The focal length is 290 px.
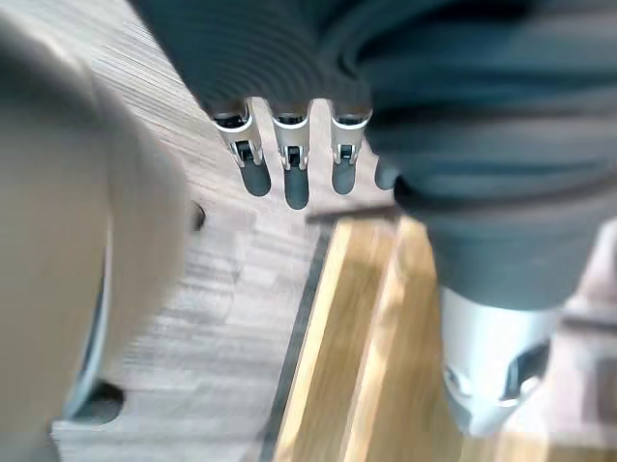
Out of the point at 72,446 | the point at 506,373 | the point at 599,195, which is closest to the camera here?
the point at 599,195

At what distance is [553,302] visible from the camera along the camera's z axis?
62mm

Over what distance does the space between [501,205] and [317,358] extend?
52.1 cm

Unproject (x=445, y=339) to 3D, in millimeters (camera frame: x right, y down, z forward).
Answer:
(39, 31, 81)

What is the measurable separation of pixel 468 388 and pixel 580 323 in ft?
0.609

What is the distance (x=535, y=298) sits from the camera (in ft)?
0.199

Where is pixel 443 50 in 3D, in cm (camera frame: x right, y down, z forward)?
(2.2, -2.9, 4.7)

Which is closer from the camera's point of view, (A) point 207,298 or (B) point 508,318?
(B) point 508,318

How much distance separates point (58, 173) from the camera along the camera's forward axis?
13.5cm

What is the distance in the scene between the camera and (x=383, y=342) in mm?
342

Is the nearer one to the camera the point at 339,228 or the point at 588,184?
the point at 588,184

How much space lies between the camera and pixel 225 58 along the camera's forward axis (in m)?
0.063

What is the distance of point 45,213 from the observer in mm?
129

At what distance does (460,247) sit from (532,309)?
0.021 meters

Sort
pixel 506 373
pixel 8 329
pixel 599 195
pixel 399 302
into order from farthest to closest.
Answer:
pixel 399 302
pixel 8 329
pixel 506 373
pixel 599 195

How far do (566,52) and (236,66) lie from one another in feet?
0.194

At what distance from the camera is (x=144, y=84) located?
1.583 ft

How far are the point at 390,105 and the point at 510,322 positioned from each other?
54mm

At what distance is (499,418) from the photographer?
0.083 meters

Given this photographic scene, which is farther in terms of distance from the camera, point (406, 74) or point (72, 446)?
point (72, 446)

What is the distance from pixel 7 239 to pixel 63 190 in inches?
1.34

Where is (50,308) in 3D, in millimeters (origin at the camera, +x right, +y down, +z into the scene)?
(-120, 36, 137)

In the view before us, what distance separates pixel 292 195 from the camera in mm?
158
